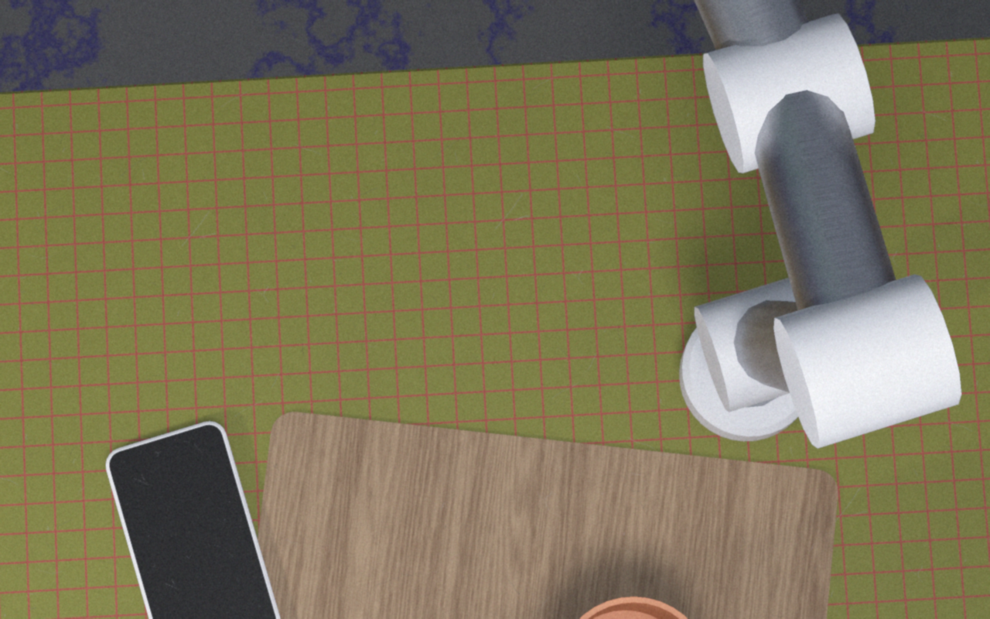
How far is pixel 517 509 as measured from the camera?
1623 millimetres

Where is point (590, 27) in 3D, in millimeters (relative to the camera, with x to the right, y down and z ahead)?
(84, -247, 2402)

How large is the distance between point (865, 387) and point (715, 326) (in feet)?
0.957

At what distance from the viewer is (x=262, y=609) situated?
5.268ft

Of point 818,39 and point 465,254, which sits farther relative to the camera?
point 465,254

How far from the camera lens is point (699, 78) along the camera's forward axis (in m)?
1.665

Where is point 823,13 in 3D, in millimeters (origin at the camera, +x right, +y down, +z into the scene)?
(288, -260, 2404)

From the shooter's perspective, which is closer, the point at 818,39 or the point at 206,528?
the point at 818,39

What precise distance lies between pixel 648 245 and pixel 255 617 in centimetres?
32.2

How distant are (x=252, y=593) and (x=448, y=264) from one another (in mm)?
229

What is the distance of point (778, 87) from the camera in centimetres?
127.7

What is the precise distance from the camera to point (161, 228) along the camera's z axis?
5.417 feet

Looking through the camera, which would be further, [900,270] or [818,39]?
[900,270]

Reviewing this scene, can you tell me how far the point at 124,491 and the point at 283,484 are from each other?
0.094 m

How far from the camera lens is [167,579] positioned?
1608mm

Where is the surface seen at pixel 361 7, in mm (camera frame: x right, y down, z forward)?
(-117, -265, 2406)

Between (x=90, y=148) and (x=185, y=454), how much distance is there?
197 mm

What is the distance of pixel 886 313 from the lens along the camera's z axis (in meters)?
1.185

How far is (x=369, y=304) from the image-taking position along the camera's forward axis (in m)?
1.644

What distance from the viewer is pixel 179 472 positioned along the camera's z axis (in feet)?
5.309

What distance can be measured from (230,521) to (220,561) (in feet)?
0.080
